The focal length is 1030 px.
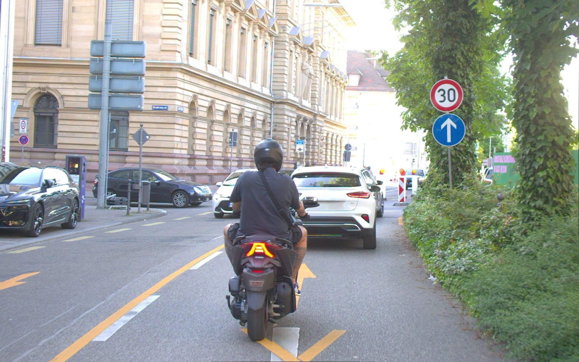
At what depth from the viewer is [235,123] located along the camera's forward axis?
185 feet

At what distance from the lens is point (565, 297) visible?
7.32m

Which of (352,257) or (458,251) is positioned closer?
(458,251)

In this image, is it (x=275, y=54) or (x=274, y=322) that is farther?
(x=275, y=54)

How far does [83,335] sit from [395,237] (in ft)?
42.9

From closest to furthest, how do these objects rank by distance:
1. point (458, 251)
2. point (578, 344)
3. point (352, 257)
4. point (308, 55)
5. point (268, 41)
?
point (578, 344)
point (458, 251)
point (352, 257)
point (268, 41)
point (308, 55)

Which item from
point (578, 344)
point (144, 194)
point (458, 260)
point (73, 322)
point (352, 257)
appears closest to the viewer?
point (578, 344)

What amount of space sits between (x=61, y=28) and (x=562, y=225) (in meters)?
40.2

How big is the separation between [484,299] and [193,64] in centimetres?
3754

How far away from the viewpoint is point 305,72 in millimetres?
74310

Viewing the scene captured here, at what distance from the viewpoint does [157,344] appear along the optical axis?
8.79 m

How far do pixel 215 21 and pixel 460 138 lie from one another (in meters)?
33.6

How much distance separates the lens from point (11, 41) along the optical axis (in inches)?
1326

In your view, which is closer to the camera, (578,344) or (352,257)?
(578,344)

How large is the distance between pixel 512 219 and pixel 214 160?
3831cm

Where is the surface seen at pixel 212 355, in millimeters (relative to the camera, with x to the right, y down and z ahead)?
(-603, 1415, 8284)

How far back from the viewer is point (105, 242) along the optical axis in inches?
806

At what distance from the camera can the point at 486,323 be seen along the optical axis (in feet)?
31.9

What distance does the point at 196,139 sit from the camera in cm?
4787

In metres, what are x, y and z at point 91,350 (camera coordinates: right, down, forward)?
(-1.59, 1.39, 8.34)

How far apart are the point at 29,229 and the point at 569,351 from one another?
15.7 meters

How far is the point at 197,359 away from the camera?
8.15m

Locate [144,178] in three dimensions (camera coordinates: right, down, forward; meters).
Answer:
(-5.16, 0.02, 37.23)
